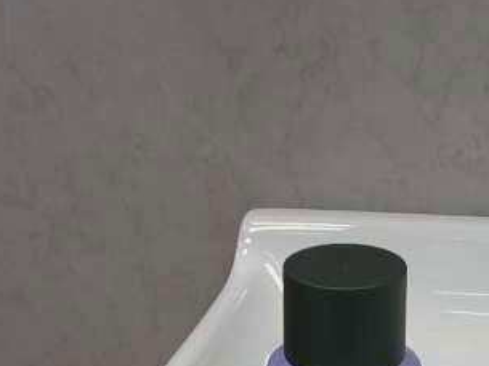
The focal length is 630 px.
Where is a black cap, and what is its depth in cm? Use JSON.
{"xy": [345, 289], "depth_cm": 16.1}
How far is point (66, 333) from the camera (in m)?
0.47
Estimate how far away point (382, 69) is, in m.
0.36
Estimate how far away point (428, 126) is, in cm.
36.4
